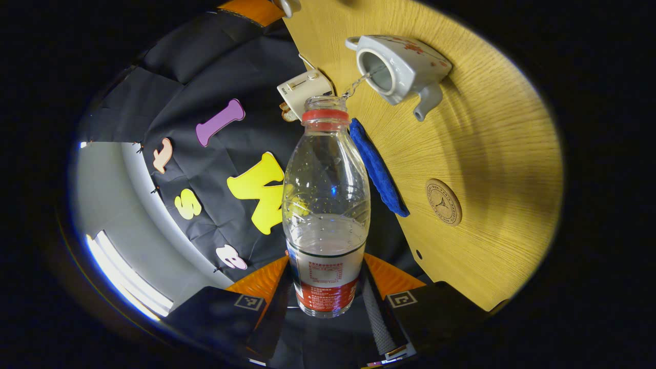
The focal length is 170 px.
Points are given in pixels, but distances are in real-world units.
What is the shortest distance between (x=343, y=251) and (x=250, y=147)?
2.164 feet

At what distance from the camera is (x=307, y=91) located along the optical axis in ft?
1.207

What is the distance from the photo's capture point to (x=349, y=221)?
91 millimetres

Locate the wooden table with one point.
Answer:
(492, 128)

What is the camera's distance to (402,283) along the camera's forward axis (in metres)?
0.077

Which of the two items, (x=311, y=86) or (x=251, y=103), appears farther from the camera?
(x=251, y=103)

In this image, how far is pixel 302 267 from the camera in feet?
0.308

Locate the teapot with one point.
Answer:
(397, 66)

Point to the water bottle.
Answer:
(327,204)

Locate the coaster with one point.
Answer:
[443, 201]

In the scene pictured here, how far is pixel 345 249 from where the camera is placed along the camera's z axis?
0.090 metres

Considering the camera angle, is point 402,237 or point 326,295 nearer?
point 326,295

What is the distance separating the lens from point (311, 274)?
0.092 meters

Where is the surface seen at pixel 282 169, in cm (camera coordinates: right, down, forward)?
(-17.6, -7.4, 61.2)

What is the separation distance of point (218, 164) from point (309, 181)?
0.766 meters

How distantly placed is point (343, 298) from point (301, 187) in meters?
0.106

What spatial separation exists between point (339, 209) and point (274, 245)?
28.25 inches

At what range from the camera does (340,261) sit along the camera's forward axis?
90mm

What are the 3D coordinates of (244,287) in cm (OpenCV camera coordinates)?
(-5.2, 7.2, 7.3)

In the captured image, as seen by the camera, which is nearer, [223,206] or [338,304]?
[338,304]

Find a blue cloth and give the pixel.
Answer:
(376,166)

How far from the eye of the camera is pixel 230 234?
732 millimetres
